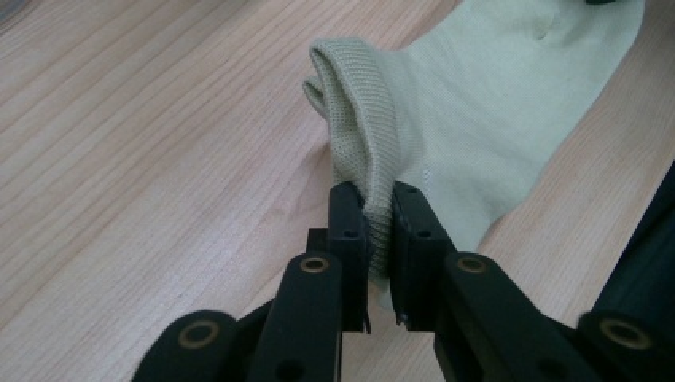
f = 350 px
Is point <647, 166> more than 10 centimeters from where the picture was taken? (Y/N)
Y
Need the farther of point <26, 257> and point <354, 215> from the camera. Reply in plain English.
Probably point <26, 257>.
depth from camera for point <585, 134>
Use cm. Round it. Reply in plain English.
Close to 18 centimeters.
